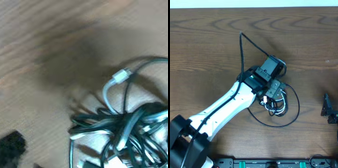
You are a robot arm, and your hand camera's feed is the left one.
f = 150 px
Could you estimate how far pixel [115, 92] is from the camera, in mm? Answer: 191 millimeters
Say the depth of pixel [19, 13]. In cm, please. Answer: 20.8 centimeters
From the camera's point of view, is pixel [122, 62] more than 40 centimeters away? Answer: no
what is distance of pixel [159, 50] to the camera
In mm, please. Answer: 182 millimeters
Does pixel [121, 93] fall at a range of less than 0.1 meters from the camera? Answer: no
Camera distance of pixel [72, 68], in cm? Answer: 19.8 centimeters
